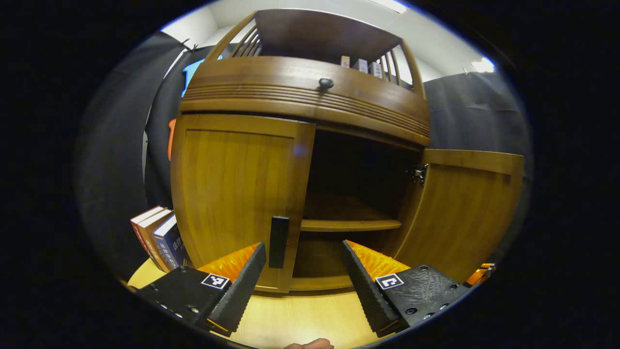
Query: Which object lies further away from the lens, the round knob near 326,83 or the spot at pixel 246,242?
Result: The spot at pixel 246,242.
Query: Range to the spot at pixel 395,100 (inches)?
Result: Roughly 10.3 inches.
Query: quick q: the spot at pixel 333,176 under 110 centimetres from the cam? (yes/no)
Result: Yes.
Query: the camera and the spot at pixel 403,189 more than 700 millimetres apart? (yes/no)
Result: No.
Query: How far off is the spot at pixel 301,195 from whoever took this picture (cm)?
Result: Roughly 27.2 centimetres.
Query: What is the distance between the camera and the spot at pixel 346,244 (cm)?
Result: Roughly 13.5 centimetres.
